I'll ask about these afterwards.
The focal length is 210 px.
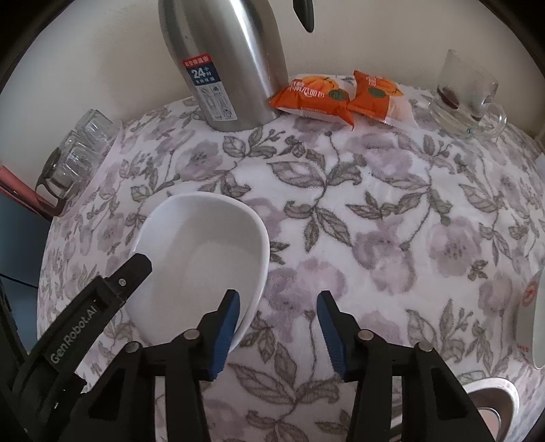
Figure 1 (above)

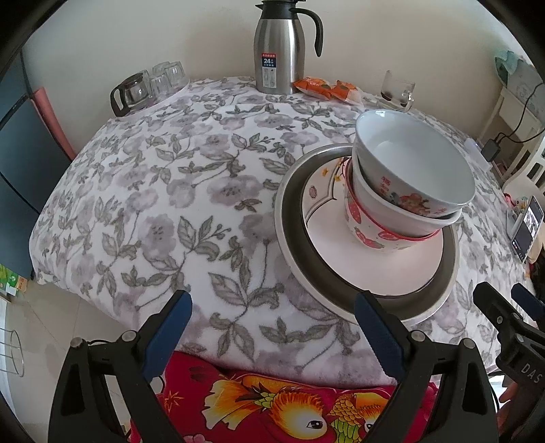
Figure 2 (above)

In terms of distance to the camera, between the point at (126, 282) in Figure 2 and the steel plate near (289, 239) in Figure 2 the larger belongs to the point at (126, 282) in Figure 2.
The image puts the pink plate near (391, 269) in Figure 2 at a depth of 18 cm.
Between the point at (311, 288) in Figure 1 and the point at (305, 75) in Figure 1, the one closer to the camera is the point at (311, 288) in Figure 1.
